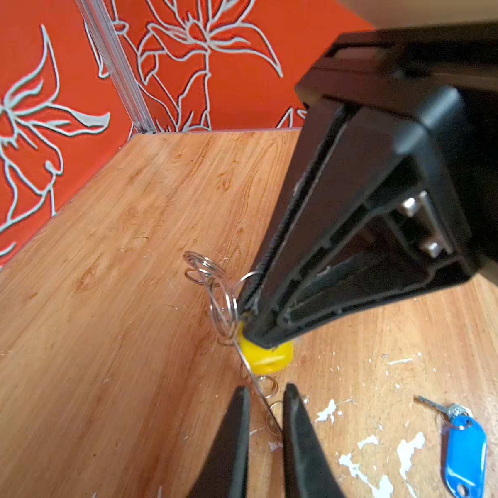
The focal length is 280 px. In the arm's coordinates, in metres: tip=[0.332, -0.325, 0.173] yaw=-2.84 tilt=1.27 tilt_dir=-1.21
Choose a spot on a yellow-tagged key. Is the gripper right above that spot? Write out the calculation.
Yellow-tagged key: at (268, 357)
Where the gripper would land: (302, 477)
Error right in the picture ~ 0.002 m
Error up in the picture ~ 0.018 m
Picture right, in the arm's axes = (cos(yaw), sin(yaw)) = (cos(-2.84), sin(-2.84)) = (-0.955, -0.297)
Picture up, in the arm's axes = (-sin(yaw), cos(yaw)) = (0.297, -0.955)
Move = error right * picture right + error up * picture up = 0.002 * (-0.955, -0.297) + 0.018 * (0.297, -0.955) = (0.003, -0.018) m
Goal = tip + move = (0.332, -0.325) + (0.003, -0.018) = (0.335, -0.343) m
Distance to move = sqrt(0.003**2 + (-0.018)**2) = 0.018 m
Lined up (within 0.02 m)? 0.018 < 0.02, so yes
